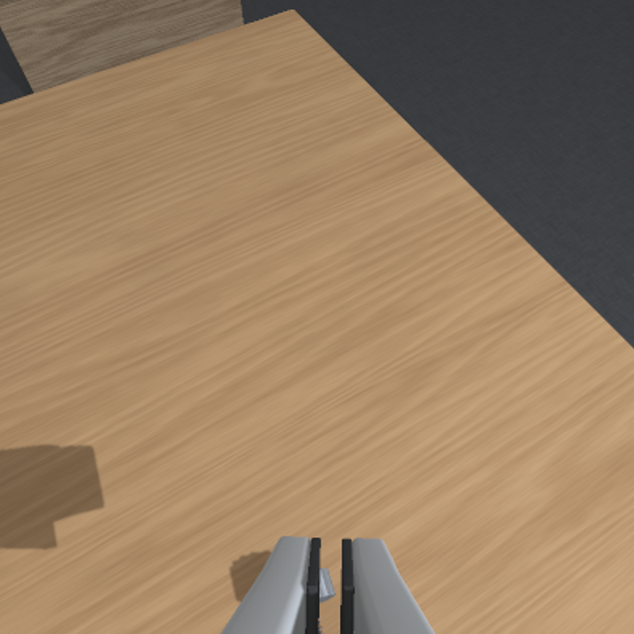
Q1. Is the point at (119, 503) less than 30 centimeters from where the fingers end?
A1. yes

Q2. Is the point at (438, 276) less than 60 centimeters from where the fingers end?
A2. yes

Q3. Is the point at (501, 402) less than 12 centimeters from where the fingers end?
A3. no

